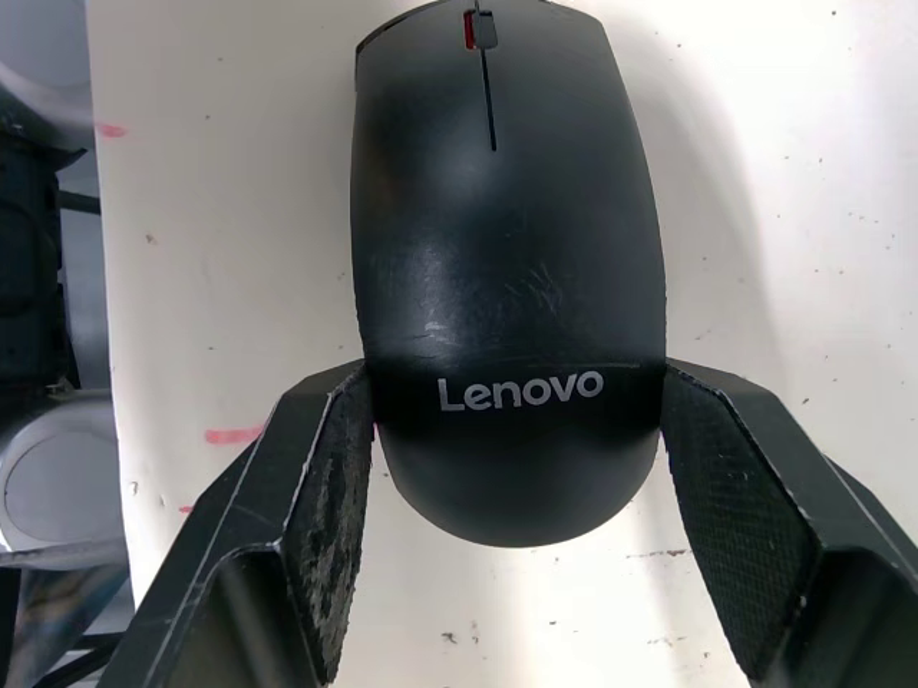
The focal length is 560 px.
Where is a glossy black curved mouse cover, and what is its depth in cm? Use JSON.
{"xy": [511, 290], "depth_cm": 8.7}
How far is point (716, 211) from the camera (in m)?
0.14
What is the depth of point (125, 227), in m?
0.16
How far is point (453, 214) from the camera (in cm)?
9.0
